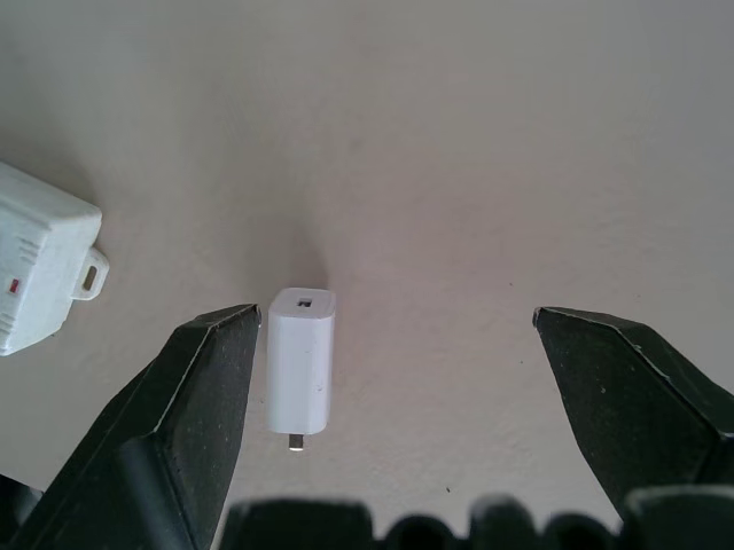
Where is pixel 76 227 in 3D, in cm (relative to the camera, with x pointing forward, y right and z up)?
(15.4, -9.8, 1.6)

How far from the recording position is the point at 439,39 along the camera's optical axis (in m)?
0.162

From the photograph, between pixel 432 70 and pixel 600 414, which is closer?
pixel 600 414

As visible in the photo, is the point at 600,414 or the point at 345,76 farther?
the point at 345,76

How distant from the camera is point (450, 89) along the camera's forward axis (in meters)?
0.166

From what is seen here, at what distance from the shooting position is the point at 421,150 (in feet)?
0.557

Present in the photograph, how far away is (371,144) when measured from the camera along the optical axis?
0.554 feet

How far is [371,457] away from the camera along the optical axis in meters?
0.199

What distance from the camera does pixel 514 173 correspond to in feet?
0.566

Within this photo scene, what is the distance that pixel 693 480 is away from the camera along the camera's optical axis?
61 millimetres

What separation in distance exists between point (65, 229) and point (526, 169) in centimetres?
16.5

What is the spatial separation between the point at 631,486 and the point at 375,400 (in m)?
0.128

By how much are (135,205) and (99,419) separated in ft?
0.430

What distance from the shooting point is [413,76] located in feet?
0.540

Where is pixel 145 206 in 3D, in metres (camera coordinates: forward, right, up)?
(0.172, -0.083, 0.026)

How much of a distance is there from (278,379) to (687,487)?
11.6 centimetres

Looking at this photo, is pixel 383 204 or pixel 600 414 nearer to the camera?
pixel 600 414

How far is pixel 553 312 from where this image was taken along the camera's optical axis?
0.097 metres

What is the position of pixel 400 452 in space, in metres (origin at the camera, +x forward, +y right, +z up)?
(0.199, 0.017, -0.078)

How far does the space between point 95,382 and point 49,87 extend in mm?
118

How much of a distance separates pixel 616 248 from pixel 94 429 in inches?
7.37
